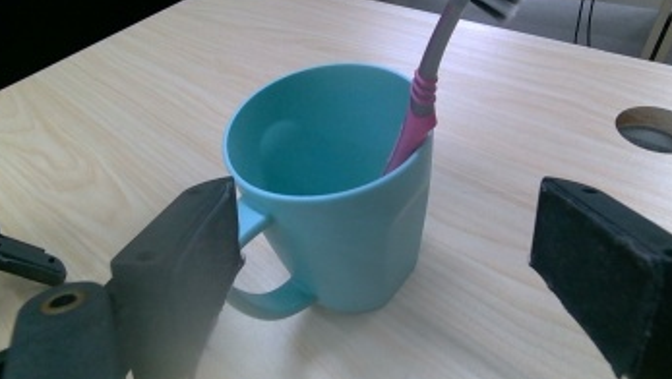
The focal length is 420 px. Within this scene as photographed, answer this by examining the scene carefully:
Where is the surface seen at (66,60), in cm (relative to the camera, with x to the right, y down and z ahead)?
(-31.0, -14.9, 48.6)

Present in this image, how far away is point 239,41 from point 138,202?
232mm

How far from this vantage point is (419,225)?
196 millimetres

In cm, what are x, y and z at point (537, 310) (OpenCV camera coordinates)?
(10.0, 6.0, 20.7)

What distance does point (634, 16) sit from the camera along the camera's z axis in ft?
4.063

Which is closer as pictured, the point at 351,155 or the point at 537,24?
the point at 351,155

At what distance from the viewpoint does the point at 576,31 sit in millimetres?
1371

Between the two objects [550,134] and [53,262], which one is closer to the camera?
[53,262]

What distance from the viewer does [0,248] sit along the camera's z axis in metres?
0.235

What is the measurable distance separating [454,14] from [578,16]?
4.983 ft

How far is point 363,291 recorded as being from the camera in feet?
0.654

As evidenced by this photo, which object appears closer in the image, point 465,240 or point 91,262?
point 465,240

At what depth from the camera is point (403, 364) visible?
0.198m

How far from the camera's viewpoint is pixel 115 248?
0.275m

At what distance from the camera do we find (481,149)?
290 millimetres

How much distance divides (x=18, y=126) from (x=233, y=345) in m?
0.337

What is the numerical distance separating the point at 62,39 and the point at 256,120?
3.036ft

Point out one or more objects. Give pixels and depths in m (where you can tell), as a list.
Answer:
- mug (328, 192)
- toothbrush (425, 97): 0.136 m
